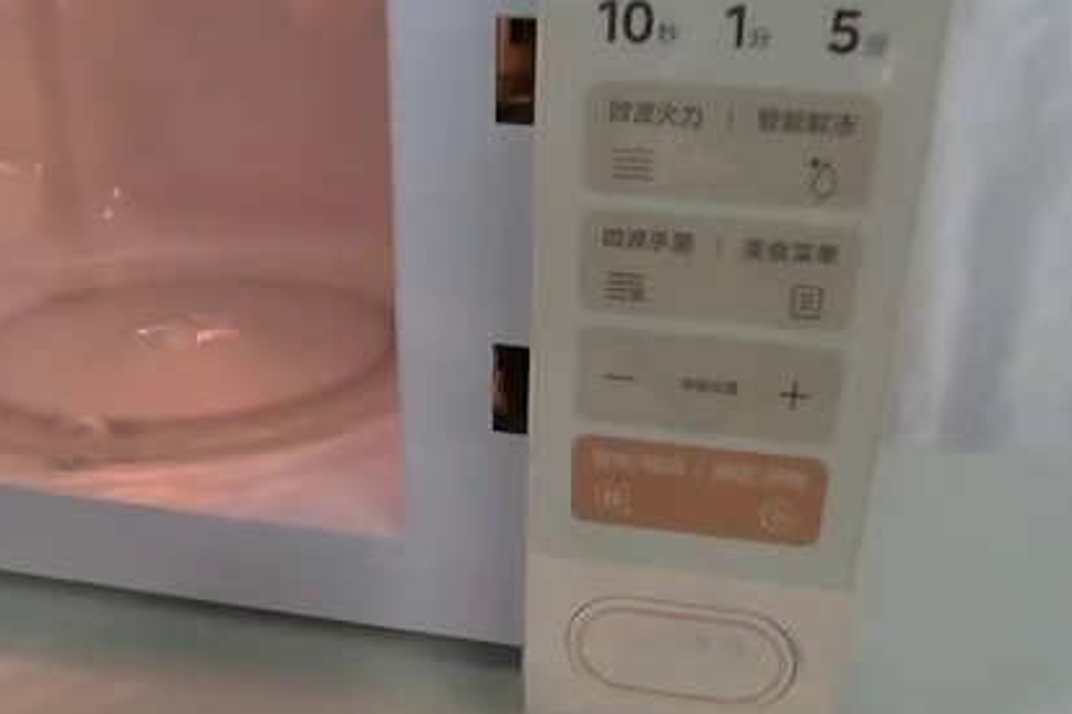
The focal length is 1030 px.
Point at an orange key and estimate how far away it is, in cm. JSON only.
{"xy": [696, 492], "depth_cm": 23.9}
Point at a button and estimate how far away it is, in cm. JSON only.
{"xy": [686, 652], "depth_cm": 25.8}
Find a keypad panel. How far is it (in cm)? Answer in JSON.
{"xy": [741, 206], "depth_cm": 21.1}
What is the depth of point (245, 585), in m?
0.310
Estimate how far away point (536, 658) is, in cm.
26.7
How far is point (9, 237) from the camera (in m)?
0.517
